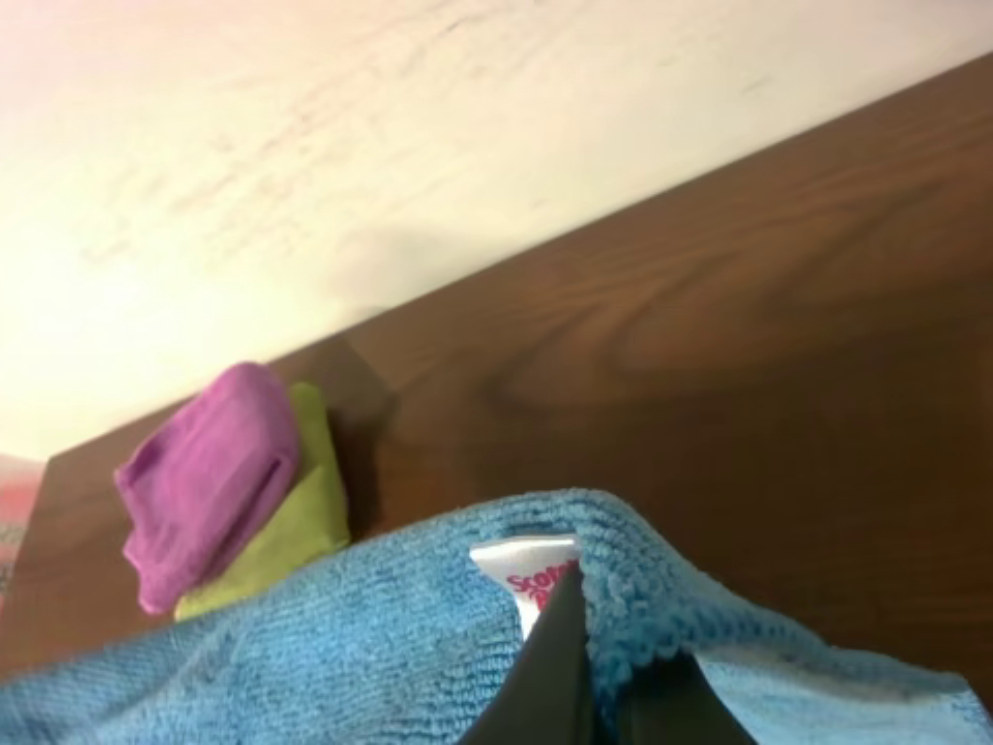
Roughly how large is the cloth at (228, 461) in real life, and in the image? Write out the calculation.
Physical span ≈ 15.5 cm
Endpoints: (131, 559), (289, 401)
Apparent span = sqrt((289 - 131)^2 + (559 - 401)^2) = 223 px
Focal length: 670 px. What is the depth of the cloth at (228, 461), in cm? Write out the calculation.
Distance = focal length * physical span / apparent span = 670 * 15.5 / 223 = 46.6 cm
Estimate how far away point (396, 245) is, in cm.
52.8
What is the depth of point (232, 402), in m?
0.47
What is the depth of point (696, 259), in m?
0.40
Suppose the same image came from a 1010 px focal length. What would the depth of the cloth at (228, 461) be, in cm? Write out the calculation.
Distance = focal length * physical span / apparent span = 1010 * 15.5 / 223 = 70.2 cm
